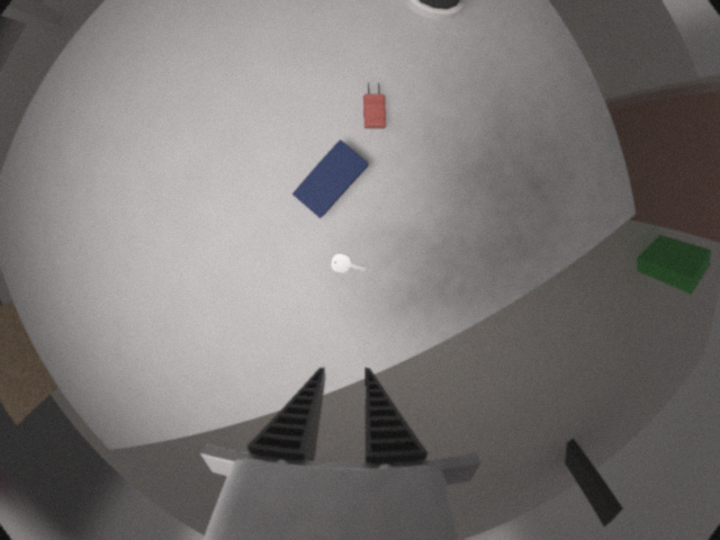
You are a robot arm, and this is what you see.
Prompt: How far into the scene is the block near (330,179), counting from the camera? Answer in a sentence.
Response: Its depth is about 29 cm.

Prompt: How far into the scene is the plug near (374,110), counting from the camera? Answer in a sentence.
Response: Its depth is about 29 cm.

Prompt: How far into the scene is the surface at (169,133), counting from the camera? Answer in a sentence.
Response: Its depth is about 30 cm.

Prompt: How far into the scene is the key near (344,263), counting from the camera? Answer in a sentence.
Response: Its depth is about 36 cm.

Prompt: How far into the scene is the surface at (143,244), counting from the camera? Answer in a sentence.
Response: Its depth is about 34 cm.

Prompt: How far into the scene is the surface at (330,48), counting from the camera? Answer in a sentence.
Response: Its depth is about 28 cm.

